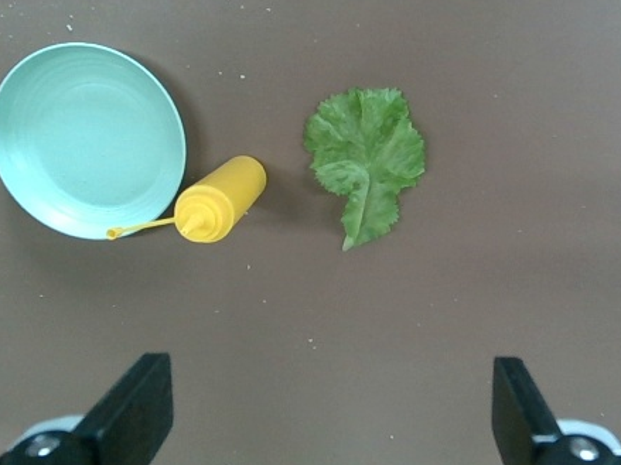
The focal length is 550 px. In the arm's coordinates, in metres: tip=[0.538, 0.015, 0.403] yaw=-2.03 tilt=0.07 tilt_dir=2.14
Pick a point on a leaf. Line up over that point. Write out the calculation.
Leaf: at (365, 146)
Going straight down, the gripper lands at: (373, 161)
Offset right in the picture ≈ -0.008 m
Offset up in the picture ≈ 0.016 m
Picture right, in the arm's axes = (cos(yaw), sin(yaw)) = (cos(-2.03), sin(-2.03)) = (-0.443, -0.896)
Picture up, in the arm's axes = (-sin(yaw), cos(yaw)) = (0.896, -0.443)
Move = offset right · picture right + offset up · picture up = -0.008 · (-0.443, -0.896) + 0.016 · (0.896, -0.443) = (0.018, 0.000) m
Goal = tip + move = (0.538, 0.015) + (0.018, 0.000) = (0.556, 0.015) m
Distance to move = √(0.018² + 0.000²) = 0.018 m
Lined up before moving (within 0.02 m)? 0.018 < 0.02, so yes
